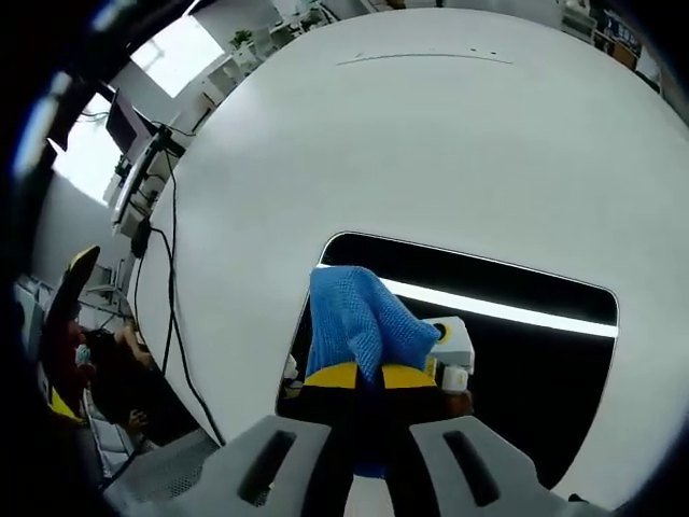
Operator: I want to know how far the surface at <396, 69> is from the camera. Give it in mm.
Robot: 224 mm
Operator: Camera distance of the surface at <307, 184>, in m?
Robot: 0.197 m
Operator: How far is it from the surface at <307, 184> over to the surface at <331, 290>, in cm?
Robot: 11.9 cm
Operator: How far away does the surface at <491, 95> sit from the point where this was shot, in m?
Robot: 0.163 m
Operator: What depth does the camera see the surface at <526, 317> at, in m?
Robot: 0.103 m
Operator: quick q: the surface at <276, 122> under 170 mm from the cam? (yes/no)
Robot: no
